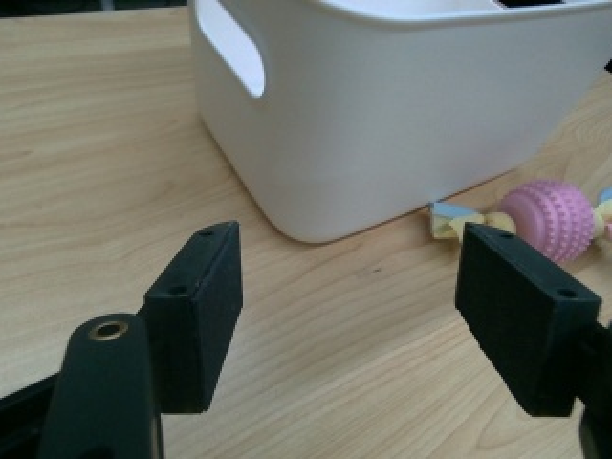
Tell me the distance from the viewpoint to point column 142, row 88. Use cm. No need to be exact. About 33 cm from the camera.
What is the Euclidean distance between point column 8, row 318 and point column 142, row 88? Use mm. Just about 202 mm.
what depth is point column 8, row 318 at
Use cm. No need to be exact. Maybe 20 cm.
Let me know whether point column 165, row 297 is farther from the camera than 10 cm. Nope
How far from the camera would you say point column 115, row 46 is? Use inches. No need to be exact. Around 14 in.
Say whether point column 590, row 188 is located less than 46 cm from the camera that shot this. Yep
